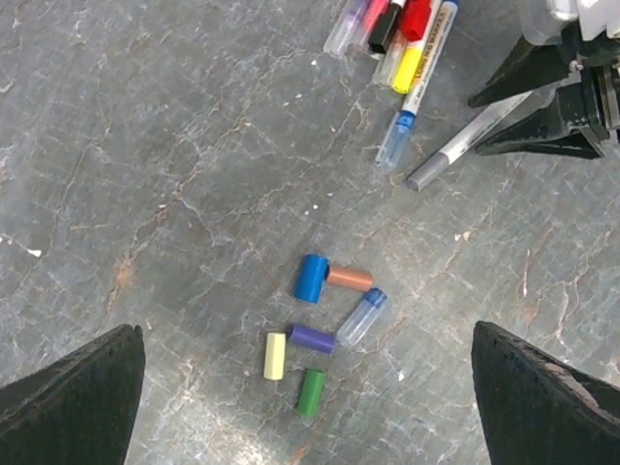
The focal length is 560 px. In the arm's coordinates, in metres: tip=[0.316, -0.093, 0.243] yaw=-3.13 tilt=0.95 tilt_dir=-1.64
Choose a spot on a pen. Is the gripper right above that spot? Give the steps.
Pen: pixel (398, 135)
Where the gripper would land: (271, 312)
Offset right in the picture: about 0.088 m
Offset up in the picture: about 0.122 m
Picture right, in the arm's axes = (cos(yaw), sin(yaw)) = (cos(-3.13), sin(-3.13)) = (-1.000, -0.012)
Picture up, in the arm's axes = (-sin(yaw), cos(yaw)) = (0.012, -1.000)
Move = offset right * picture right + offset up * picture up = 0.088 * (-1.000, -0.012) + 0.122 * (0.012, -1.000) = (-0.087, -0.123) m
New position = tip + move = (0.316, -0.093) + (-0.087, -0.123) = (0.229, -0.216) m
Distance to move = sqrt((-0.087)^2 + (-0.123)^2) = 0.151 m
Lined up (within 0.02 m)? 0.151 >= 0.02, so no
